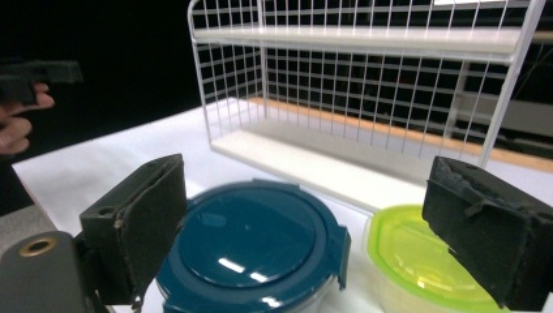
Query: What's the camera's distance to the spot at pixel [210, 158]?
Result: ~487 mm
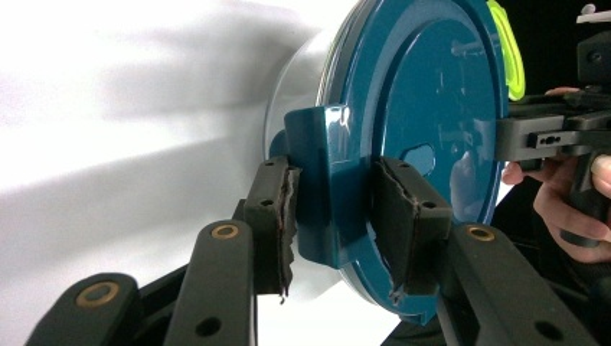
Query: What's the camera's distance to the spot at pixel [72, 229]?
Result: ~107 mm
